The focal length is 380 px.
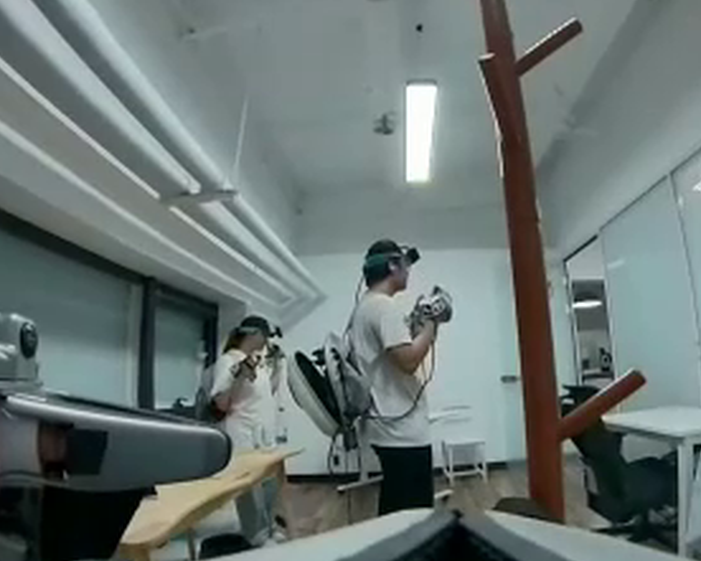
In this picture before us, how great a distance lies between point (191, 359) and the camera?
3.12 meters

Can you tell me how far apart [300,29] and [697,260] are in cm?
303.2

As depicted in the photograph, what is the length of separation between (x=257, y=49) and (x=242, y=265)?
166.2 cm

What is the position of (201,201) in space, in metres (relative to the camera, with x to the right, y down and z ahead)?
(-0.746, -0.394, 1.954)

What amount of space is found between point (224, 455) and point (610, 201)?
11.971ft

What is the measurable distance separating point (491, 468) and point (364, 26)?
4242 mm

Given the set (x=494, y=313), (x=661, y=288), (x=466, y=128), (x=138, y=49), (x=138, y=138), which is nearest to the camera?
(x=138, y=138)

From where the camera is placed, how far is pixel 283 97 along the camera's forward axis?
3156 mm

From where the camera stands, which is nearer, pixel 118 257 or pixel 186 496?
pixel 186 496

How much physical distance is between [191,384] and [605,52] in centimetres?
426.2

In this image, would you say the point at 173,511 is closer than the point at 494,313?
Yes

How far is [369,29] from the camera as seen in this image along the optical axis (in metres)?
2.46

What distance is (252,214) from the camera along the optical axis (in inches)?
92.40

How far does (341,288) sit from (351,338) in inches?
105.36

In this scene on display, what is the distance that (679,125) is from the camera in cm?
191.7

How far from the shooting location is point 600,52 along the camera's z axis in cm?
233.3

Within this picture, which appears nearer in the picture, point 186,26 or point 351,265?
point 186,26

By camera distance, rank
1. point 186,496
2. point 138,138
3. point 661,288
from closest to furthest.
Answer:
1. point 186,496
2. point 138,138
3. point 661,288

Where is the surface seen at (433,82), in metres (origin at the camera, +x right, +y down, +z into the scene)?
(0.463, -1.250, 2.266)

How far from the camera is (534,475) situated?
11.31 inches

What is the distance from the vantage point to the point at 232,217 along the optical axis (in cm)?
241.6

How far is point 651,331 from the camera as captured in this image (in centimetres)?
228.7

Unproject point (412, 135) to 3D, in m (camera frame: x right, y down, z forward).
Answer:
(0.424, -1.076, 2.767)
